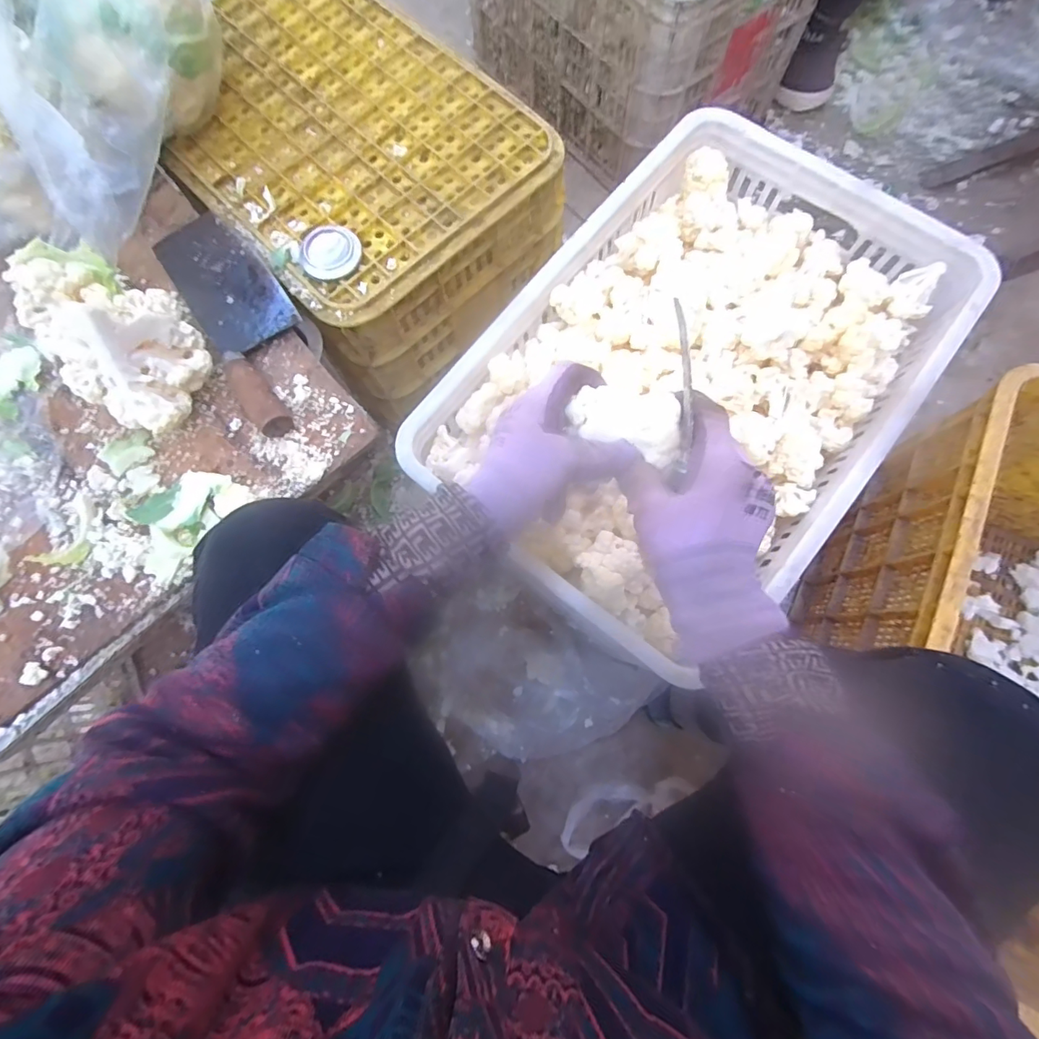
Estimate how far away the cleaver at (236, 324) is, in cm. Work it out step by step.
Opposite edges: (182, 227), (294, 428)
True size ≈ 23.3 cm
Size in pixels = √((294 - 182)² + (428 - 227)²) = 230 px
Focal length ≈ 480 px
Depth = focal length × true size / size in pixels = 480 × 23.3 / 230 = 48.6 cm
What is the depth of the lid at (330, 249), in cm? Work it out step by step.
Opposite edges: (299, 253), (362, 253)
True size ≈ 6.7 cm
Size in pixels = 362 - 299 = 63 px
Depth = focal length × true size / size in pixels = 480 × 6.7 / 63 = 51.0 cm
